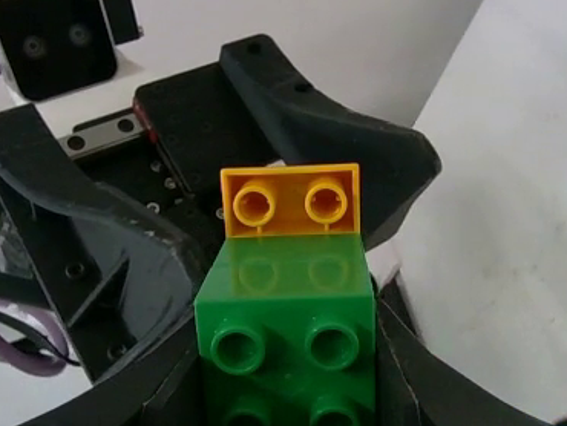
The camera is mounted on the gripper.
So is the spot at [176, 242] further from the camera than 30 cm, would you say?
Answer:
No.
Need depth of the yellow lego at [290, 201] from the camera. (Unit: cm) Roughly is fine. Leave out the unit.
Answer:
14
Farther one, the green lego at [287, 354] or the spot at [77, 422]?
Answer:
green lego at [287, 354]
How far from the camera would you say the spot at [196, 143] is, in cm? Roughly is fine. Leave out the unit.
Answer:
24
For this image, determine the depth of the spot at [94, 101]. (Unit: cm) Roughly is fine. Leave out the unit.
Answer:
25
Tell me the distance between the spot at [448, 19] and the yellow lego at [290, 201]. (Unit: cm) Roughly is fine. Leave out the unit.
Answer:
61
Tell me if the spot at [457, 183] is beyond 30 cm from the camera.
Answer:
Yes.
